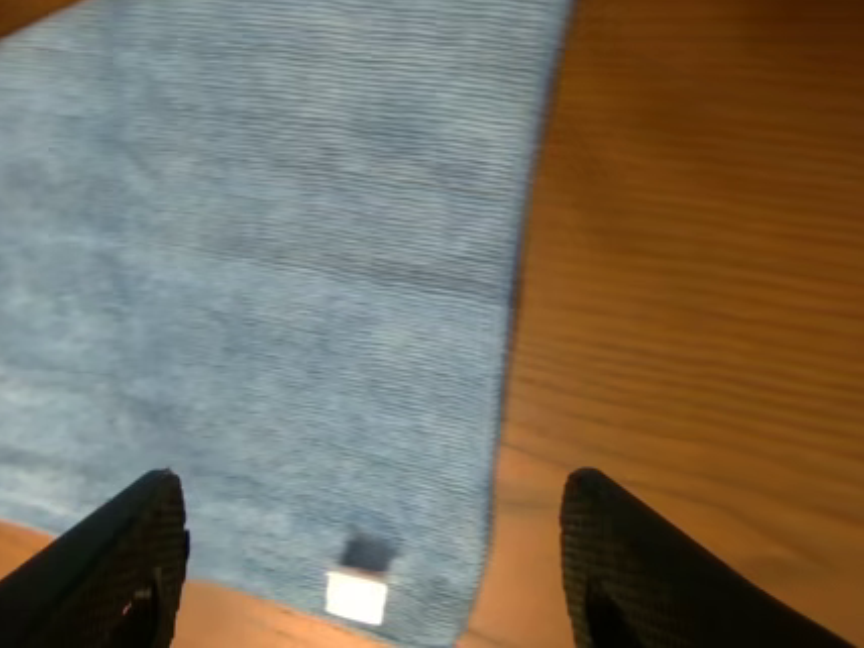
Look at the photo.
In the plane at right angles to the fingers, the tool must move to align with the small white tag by 0.2 inches left and 5.7 inches down.
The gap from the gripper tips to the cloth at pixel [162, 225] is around 6.9 inches.
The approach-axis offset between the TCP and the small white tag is 4.4 inches.
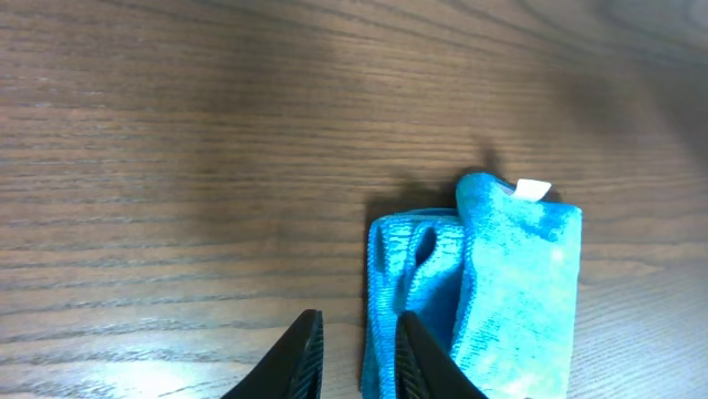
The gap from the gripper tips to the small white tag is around 7.4 inches.
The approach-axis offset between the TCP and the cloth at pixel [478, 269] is 3.5 inches.
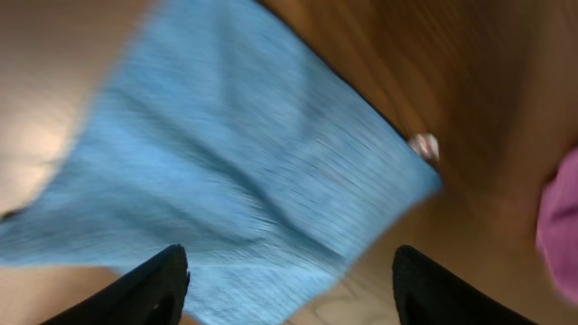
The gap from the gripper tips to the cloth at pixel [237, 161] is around 6.7 inches.
